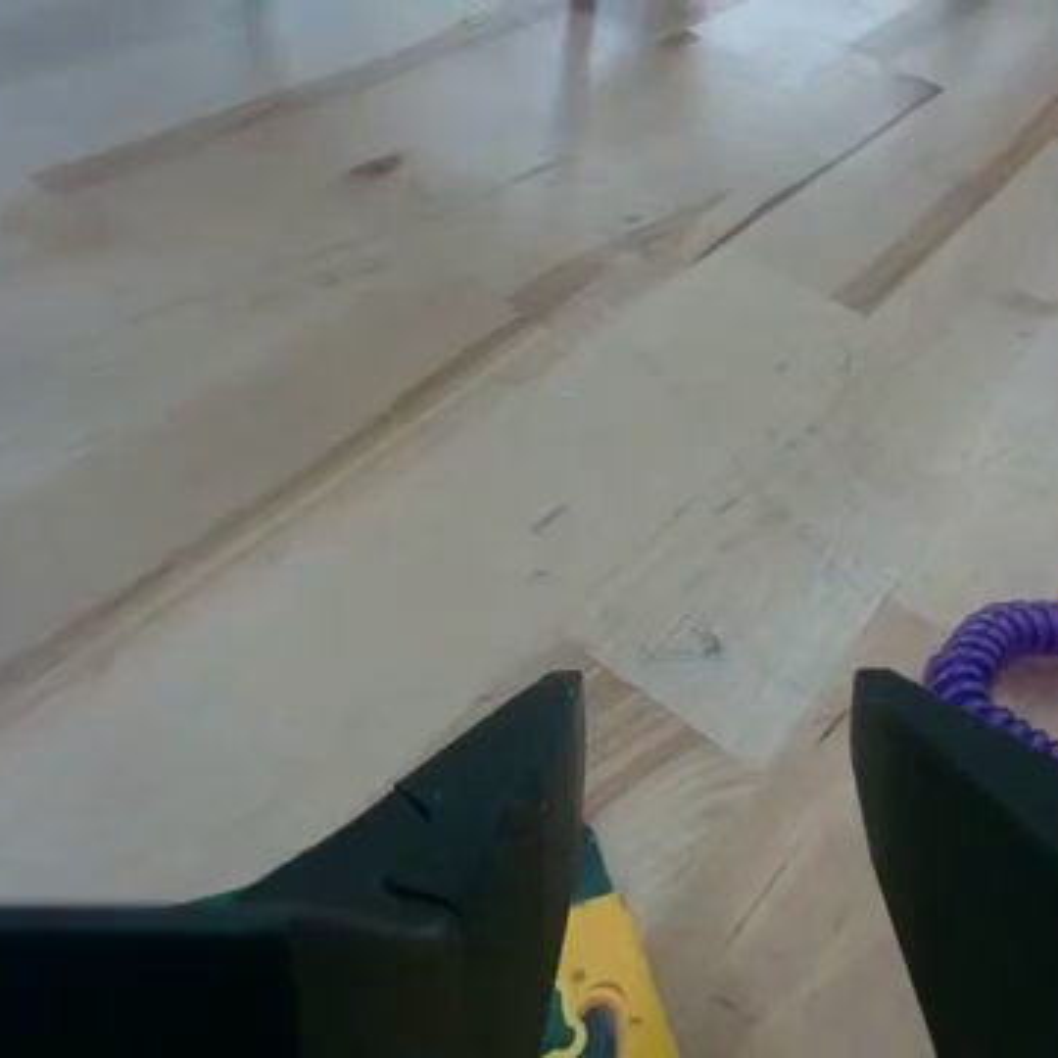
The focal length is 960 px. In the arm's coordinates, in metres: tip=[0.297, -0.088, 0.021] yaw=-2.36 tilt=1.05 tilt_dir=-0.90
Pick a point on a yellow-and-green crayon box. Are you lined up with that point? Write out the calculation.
Yellow-and-green crayon box: pixel (601, 985)
Going straight down, the gripper lands at: (666, 830)
Gap right in the picture ≈ -0.011 m
Gap up in the picture ≈ -0.023 m
Picture right, in the arm's axes = (cos(yaw), sin(yaw)) = (cos(-2.36), sin(-2.36)) = (-0.710, -0.704)
Picture up, in the arm's axes = (-sin(yaw), cos(yaw)) = (0.704, -0.710)
Move = gap right × picture right + gap up × picture up = -0.011 × (-0.710, -0.704) + (-0.023) × (0.704, -0.710) = (-0.008, 0.024) m
New position = tip + move = (0.297, -0.088) + (-0.008, 0.024) = (0.289, -0.064) m
Length of the move = √((-0.008)² + 0.024²) = 0.025 m
Lined up (within 0.02 m)? 0.025 ≥ 0.02, so no
